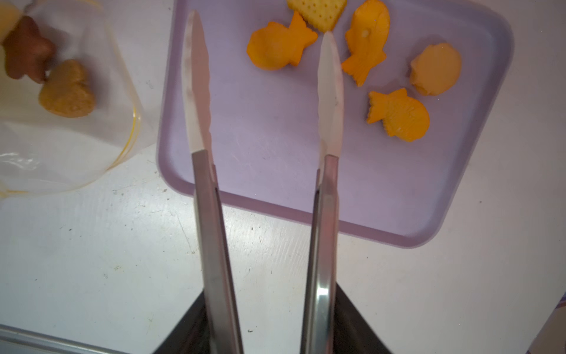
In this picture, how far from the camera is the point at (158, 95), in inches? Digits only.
8
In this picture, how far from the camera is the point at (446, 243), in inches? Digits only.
9
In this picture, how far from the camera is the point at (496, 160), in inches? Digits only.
9
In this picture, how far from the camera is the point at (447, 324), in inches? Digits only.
10
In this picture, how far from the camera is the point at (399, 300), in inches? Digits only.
10
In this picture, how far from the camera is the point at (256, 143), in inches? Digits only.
8
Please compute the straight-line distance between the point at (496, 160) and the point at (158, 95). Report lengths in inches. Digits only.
14
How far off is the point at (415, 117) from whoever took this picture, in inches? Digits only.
8
